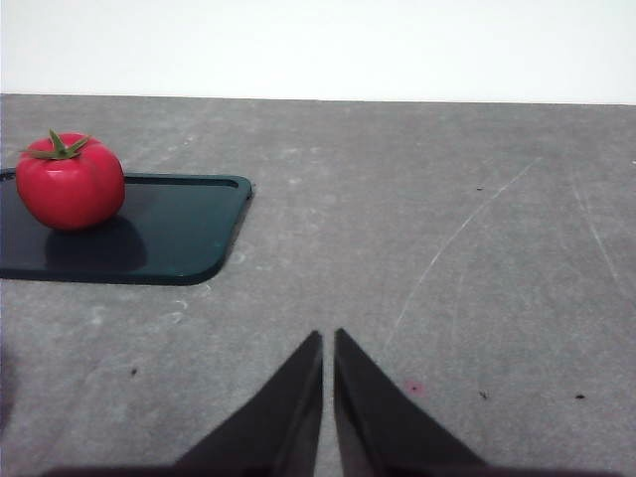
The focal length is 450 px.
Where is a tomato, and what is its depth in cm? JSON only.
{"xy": [70, 178], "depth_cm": 33.6}
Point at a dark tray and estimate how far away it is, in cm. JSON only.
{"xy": [171, 234], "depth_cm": 36.9}
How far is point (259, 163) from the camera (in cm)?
49.4
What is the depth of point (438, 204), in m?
0.422
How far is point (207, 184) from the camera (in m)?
0.445
